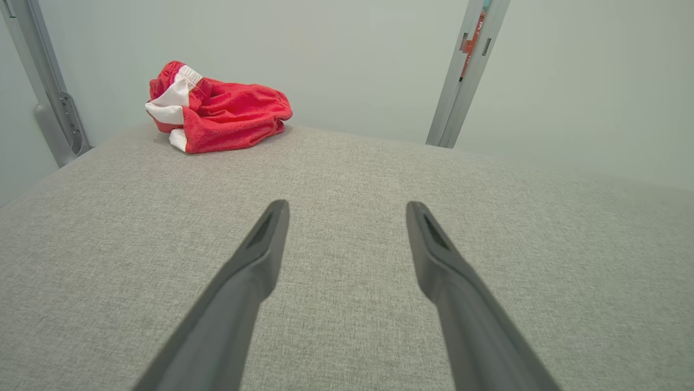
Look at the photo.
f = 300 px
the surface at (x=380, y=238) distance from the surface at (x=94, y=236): 9.2 inches
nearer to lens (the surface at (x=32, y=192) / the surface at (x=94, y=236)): The surface at (x=94, y=236)
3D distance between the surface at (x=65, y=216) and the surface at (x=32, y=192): 3.3 inches
